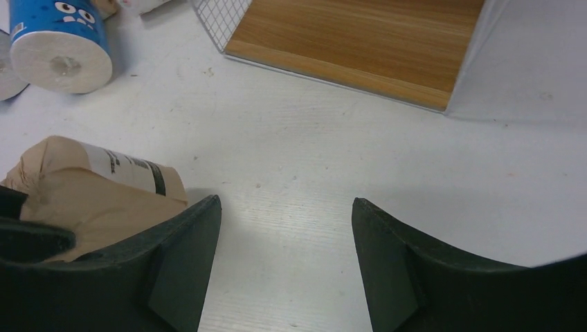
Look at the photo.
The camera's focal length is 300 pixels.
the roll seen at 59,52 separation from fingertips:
41.1 centimeters
